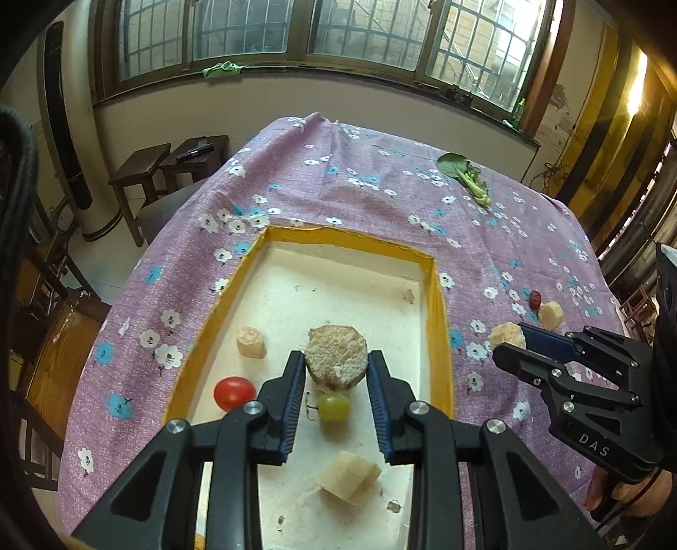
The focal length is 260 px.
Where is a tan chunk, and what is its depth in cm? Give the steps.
Location: (250, 340)
Edge pixels: (246, 325), (254, 357)
Apparent size = √((254 − 246)² + (357 − 325)²) = 33 px
Real size ≈ 2.7 cm
Depth = focal length × real size / apparent size = 260 × 2.7 / 33 = 21.3 cm
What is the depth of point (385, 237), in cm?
32.7
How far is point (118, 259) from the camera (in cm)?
112.2
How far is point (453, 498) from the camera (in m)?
0.04
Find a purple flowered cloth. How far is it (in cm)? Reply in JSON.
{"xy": [306, 170], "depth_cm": 41.4}
